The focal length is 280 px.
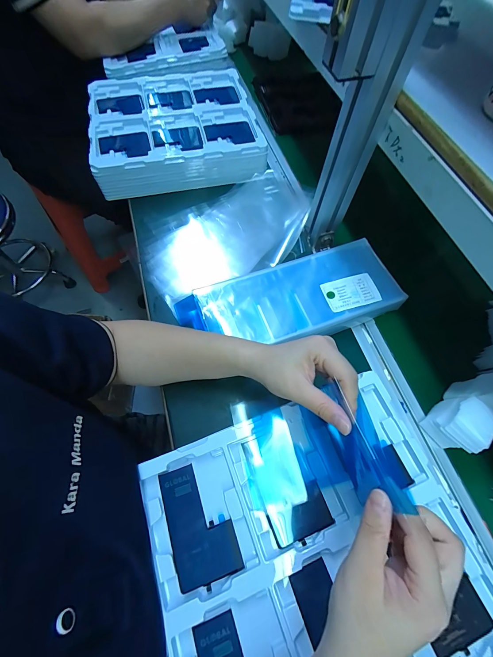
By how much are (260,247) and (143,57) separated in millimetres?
559

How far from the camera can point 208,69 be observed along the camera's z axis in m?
0.640

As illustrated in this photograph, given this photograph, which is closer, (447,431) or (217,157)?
(447,431)

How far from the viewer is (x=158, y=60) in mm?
616

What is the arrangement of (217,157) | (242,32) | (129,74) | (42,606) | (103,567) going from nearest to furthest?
(42,606) < (103,567) < (217,157) < (129,74) < (242,32)

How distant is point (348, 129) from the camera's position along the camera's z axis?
1.088 ft

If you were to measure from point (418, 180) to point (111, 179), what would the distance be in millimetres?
491

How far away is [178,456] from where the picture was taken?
315 mm

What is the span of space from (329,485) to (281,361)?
158 millimetres

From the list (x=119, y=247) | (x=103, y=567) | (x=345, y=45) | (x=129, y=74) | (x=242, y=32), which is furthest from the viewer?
(x=119, y=247)

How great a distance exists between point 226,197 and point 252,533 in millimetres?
537

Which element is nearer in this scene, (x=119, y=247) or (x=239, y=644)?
(x=239, y=644)

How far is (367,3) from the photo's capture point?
22.7 centimetres

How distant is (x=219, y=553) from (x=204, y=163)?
59.0 cm

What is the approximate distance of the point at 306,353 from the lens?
0.260 m

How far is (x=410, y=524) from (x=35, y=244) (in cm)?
157.6

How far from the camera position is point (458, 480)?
35.0 centimetres

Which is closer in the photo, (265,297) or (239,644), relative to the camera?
(239,644)

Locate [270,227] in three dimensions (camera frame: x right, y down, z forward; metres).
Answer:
(0.045, -0.189, 0.520)

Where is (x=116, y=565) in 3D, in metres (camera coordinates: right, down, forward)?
(-0.104, 0.189, 0.222)

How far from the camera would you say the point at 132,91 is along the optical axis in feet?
1.968

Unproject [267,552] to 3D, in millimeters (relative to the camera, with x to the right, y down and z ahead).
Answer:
(22, 229, 283)

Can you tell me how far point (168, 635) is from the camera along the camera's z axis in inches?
9.96
